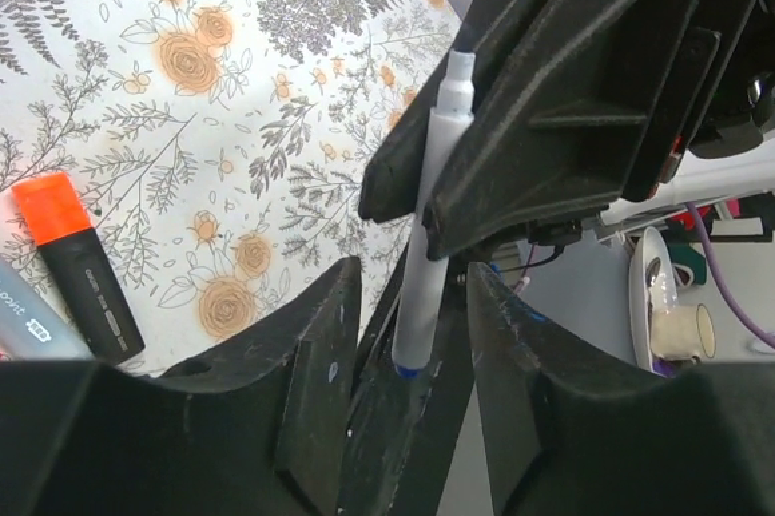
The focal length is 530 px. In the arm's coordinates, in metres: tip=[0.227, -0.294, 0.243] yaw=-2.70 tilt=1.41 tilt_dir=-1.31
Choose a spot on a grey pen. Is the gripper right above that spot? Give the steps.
Grey pen: pixel (34, 334)
Going straight down, the gripper lands at: (412, 270)
Error right in the image ≈ -0.041 m
Error up in the image ≈ 0.003 m
Image right, in the arm's axes = (cos(yaw), sin(yaw)) = (cos(-2.70), sin(-2.70)) = (-0.904, -0.427)
Image up, in the arm's axes = (-sin(yaw), cos(yaw)) = (0.427, -0.904)
Move = error right × image right + error up × image up = -0.041 × (-0.904, -0.427) + 0.003 × (0.427, -0.904) = (0.038, 0.015) m
New position = tip + move = (0.227, -0.294) + (0.038, 0.015) = (0.265, -0.279) m
Distance to move = √(0.038² + 0.015²) = 0.041 m
Lined up (within 0.02 m)? 0.041 ≥ 0.02, so no
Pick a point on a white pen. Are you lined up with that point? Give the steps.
White pen: pixel (422, 285)
Going straight down, the gripper lands at: (412, 270)
Error right in the image ≈ -0.010 m
Error up in the image ≈ -0.009 m
Image right, in the arm's axes = (cos(yaw), sin(yaw)) = (cos(-2.70), sin(-2.70)) = (-0.904, -0.427)
Image up, in the arm's axes = (-sin(yaw), cos(yaw)) = (0.427, -0.904)
Move = error right × image right + error up × image up = -0.010 × (-0.904, -0.427) + (-0.009) × (0.427, -0.904) = (0.005, 0.012) m
New position = tip + move = (0.227, -0.294) + (0.005, 0.012) = (0.232, -0.282) m
Distance to move = √(0.005² + 0.012²) = 0.013 m
Lined up (within 0.02 m)? 0.013 < 0.02, so yes
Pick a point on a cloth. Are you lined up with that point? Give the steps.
Cloth: pixel (215, 51)
Going straight down, the gripper lands at: (412, 270)
Error right in the image ≈ 0.015 m, after correcting for the viewing angle (in raw pixels, the point is left of the landing spot)
Error up in the image ≈ 0.220 m
Image right, in the arm's axes = (cos(yaw), sin(yaw)) = (cos(-2.70), sin(-2.70)) = (-0.904, -0.427)
Image up, in the arm's axes = (-sin(yaw), cos(yaw)) = (0.427, -0.904)
Move = error right × image right + error up × image up = 0.015 × (-0.904, -0.427) + 0.220 × (0.427, -0.904) = (0.080, -0.205) m
New position = tip + move = (0.227, -0.294) + (0.080, -0.205) = (0.307, -0.499) m
Distance to move = √(0.080² + (-0.205)²) = 0.220 m
Lined up (within 0.02 m)? 0.220 ≥ 0.02, so no
